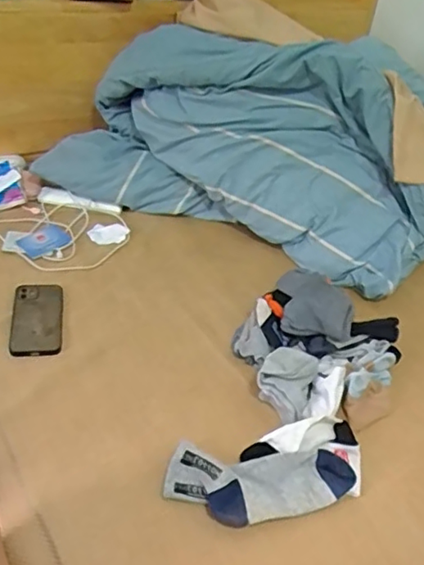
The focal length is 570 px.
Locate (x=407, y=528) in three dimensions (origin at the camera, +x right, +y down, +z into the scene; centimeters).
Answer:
(24.1, 30.3, 70.3)

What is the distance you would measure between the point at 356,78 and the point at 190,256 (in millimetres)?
439

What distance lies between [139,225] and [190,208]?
110 mm

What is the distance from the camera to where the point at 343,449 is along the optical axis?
766 millimetres

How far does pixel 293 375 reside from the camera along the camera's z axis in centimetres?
78.7

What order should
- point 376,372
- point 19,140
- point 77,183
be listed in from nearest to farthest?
point 376,372 < point 77,183 < point 19,140

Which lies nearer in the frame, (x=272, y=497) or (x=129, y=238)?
(x=272, y=497)

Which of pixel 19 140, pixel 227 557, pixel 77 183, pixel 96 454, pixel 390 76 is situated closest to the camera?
pixel 227 557

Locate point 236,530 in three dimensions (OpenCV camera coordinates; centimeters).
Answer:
(2.9, 28.7, 67.1)

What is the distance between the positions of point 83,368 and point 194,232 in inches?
15.70

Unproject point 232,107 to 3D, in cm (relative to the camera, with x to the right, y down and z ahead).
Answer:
(3.9, -32.6, 104.8)

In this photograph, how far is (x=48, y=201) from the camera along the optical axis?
1097 millimetres

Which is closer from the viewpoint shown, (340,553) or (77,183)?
(340,553)

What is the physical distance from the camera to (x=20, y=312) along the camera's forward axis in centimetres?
87.8

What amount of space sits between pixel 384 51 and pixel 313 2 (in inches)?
13.78

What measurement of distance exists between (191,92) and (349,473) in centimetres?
73.0

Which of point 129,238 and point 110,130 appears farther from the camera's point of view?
point 110,130

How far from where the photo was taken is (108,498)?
68.1 centimetres

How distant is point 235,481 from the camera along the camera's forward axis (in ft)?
2.282

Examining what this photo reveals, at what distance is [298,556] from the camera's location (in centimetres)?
65.1

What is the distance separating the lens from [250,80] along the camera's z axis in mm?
1015

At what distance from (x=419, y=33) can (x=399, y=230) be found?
25.17 inches

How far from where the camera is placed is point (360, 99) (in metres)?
1.000
